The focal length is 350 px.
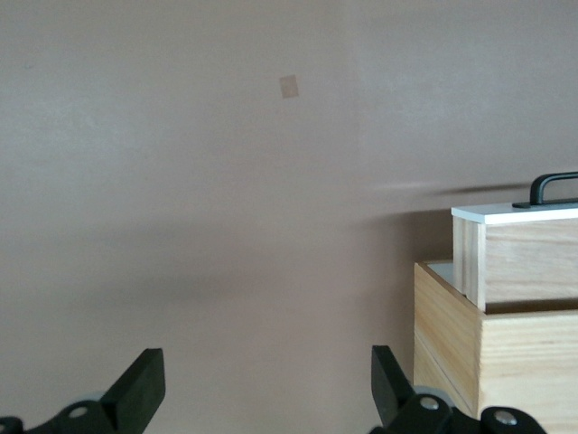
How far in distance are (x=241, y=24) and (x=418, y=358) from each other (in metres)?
0.56

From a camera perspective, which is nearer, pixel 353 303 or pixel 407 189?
pixel 407 189

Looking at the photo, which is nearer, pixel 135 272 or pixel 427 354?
pixel 427 354

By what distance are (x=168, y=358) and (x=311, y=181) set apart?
0.37 meters

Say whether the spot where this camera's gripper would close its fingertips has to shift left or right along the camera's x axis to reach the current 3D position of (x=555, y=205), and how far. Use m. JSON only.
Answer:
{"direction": "right", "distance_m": 0.289}

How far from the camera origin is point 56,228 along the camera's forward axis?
537mm

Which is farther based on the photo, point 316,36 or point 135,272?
point 135,272

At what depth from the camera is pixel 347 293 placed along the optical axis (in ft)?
1.83

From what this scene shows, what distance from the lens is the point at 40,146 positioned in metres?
0.51

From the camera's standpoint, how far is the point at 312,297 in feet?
1.83

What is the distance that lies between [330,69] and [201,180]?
245mm

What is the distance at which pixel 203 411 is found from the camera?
1.959 feet

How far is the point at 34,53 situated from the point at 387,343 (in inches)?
26.90

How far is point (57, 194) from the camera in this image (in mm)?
527

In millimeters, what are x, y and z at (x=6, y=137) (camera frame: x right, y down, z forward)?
(-420, -122, 511)

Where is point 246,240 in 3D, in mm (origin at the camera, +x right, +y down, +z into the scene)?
(-70, 31, 541)

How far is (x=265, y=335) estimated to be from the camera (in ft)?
1.87

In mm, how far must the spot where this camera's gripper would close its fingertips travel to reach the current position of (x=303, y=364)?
453

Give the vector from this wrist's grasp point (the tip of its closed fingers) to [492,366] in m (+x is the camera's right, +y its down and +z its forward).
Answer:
(0.218, 0.088, 0.194)

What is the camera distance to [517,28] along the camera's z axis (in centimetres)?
48.4

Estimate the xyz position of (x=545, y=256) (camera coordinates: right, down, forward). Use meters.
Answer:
(0.306, 0.043, 0.418)

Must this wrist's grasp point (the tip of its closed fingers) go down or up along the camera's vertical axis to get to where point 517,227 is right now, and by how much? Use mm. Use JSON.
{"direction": "up", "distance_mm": 55}

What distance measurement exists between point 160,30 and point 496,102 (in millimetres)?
489

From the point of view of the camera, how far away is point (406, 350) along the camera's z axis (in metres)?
0.57
